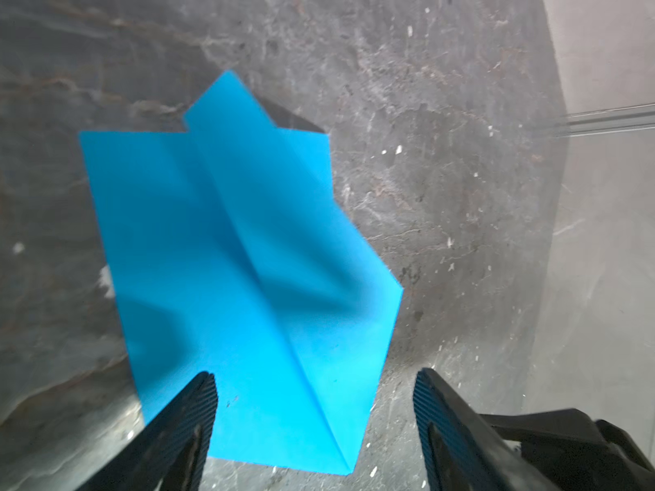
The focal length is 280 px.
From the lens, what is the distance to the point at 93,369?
8.4 centimetres

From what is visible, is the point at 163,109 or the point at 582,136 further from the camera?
the point at 582,136

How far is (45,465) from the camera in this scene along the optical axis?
8.0 centimetres

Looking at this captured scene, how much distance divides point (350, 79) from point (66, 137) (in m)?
0.12

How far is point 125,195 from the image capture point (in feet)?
0.27

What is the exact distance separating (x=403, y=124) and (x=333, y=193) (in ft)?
0.25

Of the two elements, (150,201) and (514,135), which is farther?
(514,135)

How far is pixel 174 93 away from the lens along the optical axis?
0.289 ft

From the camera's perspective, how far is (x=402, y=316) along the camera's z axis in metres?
0.21

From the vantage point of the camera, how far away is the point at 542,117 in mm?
424

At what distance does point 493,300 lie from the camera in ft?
1.22

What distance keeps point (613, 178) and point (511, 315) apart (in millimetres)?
429

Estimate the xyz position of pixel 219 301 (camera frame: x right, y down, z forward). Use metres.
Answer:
(-0.043, 0.020, 0.107)

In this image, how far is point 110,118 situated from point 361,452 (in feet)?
0.74

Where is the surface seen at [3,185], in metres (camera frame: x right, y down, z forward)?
(-0.082, -0.014, 0.065)

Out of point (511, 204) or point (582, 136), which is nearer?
point (511, 204)

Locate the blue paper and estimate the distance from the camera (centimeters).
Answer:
[242,263], 10.9 centimeters

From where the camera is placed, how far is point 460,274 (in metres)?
0.28
